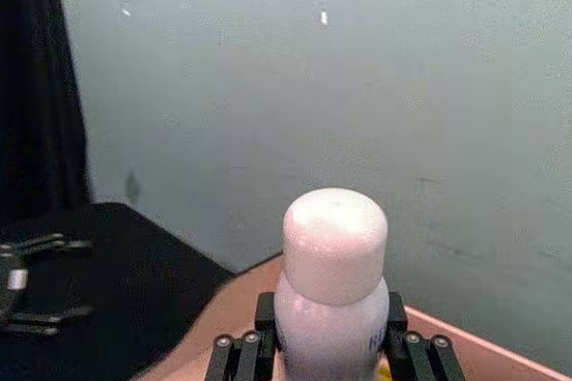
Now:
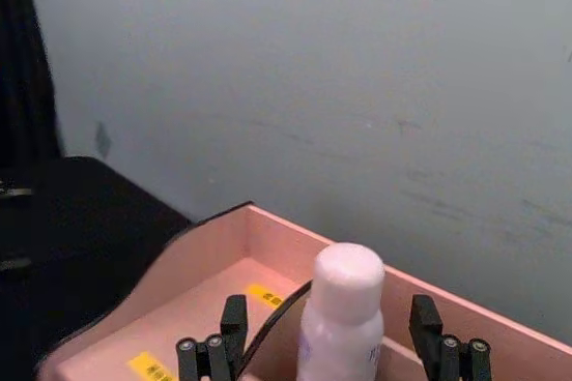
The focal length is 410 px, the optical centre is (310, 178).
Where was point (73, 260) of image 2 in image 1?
[112, 304]
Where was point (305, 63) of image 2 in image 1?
[331, 124]
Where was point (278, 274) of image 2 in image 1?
hidden
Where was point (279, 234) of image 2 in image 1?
hidden
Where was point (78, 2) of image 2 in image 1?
[115, 62]
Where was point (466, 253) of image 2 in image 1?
[485, 297]
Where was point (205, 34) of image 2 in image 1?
[237, 95]
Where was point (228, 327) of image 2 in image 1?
on the gripper
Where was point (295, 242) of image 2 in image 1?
hidden
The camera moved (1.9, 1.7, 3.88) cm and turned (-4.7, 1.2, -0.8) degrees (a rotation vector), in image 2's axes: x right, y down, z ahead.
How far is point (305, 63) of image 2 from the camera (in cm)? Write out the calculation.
In image 1: (331, 124)
Lens distortion: small
Without the rotation = (331, 124) rotated by (4.7, -1.2, 0.8) degrees = (324, 90)
Disparity in y = 90 - 63 = 27 px
Pixels from centre = 90 - 178 = -88 px
Depth = (focal length · move down - pixels from centre · move ahead) / disparity = (410 · 1.7 - (-88) · 3.88) / 27 = (697 - (-341.44)) / 27 = 1038.44 / 27 = 38.5 cm
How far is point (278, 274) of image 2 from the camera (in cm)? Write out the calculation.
In image 1: hidden, so can't triangulate
Depth ≈ 36.2 cm
